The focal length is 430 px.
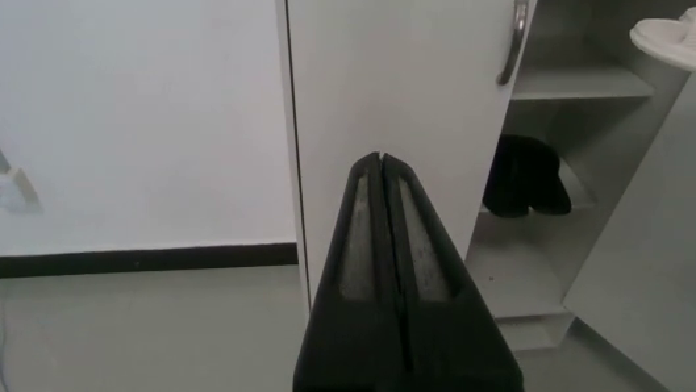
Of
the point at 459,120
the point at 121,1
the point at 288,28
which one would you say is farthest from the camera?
the point at 121,1

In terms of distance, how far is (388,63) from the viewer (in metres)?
0.436

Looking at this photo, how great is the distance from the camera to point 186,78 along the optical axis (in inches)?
28.40

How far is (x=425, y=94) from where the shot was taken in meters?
0.464

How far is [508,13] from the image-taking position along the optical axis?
0.416m

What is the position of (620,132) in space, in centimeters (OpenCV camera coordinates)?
(42.1, -9.9, 65.7)

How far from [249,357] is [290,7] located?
28.57 inches

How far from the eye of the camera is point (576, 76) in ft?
1.950

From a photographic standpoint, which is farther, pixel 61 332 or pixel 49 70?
pixel 61 332

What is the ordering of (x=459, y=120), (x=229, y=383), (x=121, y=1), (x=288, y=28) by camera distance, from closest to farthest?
(x=288, y=28)
(x=459, y=120)
(x=121, y=1)
(x=229, y=383)

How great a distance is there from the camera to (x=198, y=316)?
943 mm

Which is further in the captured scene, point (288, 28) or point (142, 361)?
point (142, 361)

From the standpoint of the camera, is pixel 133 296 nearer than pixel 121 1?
No

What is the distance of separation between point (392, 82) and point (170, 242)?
0.722 meters

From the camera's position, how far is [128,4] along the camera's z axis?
640 millimetres

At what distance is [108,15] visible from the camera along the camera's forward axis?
64.7 cm

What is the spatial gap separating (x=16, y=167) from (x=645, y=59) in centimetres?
108.0

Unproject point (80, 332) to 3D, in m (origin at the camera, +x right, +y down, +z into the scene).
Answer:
(-0.574, 0.292, 0.913)

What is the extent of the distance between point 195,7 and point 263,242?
529 mm

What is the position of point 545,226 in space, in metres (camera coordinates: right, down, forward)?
(0.415, 0.065, 0.902)

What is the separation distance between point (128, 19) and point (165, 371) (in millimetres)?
663

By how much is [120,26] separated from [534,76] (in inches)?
24.70

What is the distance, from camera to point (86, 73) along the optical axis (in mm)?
700
